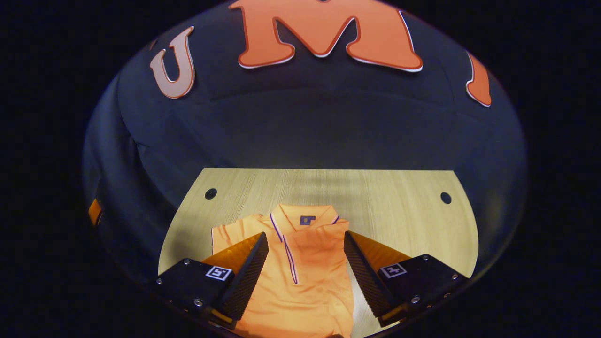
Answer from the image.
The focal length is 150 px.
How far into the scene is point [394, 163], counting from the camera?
About 42.6cm from the camera.
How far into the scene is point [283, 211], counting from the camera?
About 41.1cm from the camera.
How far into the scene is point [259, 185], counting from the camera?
About 49.7cm from the camera.
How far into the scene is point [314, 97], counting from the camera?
About 28.6cm from the camera.
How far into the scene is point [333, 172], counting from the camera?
About 50.5cm from the camera.
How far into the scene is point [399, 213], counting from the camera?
About 34.8cm from the camera.
